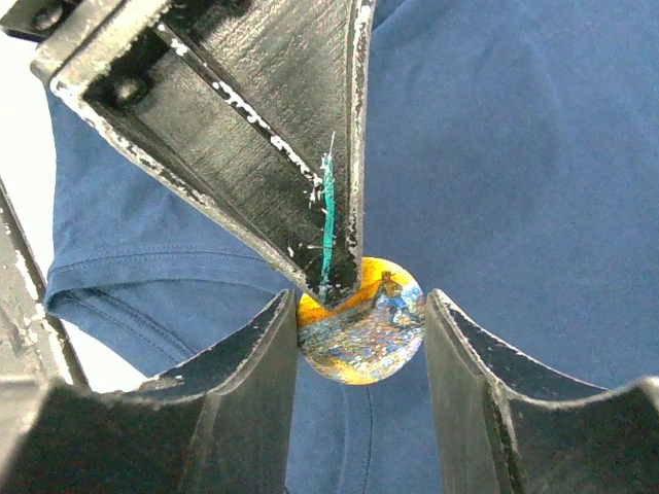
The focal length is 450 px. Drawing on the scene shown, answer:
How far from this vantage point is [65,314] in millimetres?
238

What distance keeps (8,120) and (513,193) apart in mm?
301

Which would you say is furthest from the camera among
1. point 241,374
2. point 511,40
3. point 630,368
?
point 511,40

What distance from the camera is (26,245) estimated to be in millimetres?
254

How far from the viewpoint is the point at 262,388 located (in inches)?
3.63

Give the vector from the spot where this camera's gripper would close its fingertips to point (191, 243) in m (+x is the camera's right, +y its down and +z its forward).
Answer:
(-0.087, -0.019, 0.104)

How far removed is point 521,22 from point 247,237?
288 mm

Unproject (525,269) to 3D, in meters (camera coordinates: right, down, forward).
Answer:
(0.114, 0.013, 0.249)

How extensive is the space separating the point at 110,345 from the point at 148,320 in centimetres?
2.1

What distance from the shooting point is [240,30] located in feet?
0.324

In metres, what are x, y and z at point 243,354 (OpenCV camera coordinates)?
(-0.017, 0.022, 0.092)

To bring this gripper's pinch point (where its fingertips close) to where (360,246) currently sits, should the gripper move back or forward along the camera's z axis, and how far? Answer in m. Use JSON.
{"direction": "back", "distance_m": 0.030}

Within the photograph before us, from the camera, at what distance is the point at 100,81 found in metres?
0.090

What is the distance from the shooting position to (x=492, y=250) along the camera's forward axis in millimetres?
252

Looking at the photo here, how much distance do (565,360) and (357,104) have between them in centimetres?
20.5

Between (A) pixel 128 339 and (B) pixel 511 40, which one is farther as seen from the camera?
(B) pixel 511 40

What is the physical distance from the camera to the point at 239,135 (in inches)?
4.18

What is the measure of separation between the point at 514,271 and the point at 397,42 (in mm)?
168

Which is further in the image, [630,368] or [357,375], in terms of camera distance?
[630,368]

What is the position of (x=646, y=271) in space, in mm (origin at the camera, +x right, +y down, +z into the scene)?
(189, 15, 249)

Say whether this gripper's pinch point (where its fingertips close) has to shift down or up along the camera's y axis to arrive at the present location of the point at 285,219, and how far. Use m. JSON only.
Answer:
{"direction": "up", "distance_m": 0.024}

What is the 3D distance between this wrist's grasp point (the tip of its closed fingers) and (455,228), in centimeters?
12.7

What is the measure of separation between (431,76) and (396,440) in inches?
8.73

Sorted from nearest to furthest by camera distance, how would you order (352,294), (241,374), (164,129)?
(241,374) < (164,129) < (352,294)

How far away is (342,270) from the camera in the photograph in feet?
0.394

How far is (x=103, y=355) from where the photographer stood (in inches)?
9.35

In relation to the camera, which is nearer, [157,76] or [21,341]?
[157,76]
